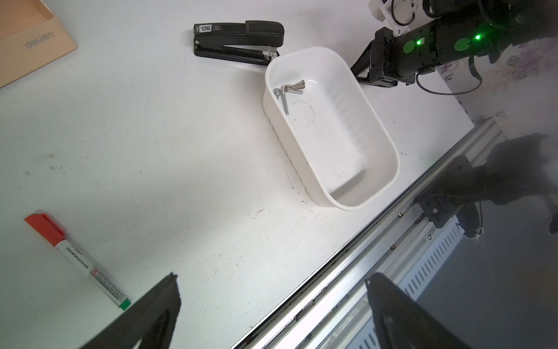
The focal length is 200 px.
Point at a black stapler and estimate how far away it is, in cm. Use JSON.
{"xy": [239, 39], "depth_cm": 32.1}
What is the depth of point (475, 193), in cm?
34.7
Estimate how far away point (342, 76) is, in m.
0.350
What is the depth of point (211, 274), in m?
0.258
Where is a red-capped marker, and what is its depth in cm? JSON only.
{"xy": [79, 261], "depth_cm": 21.9}
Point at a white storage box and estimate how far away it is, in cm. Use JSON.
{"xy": [390, 144], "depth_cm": 32.6}
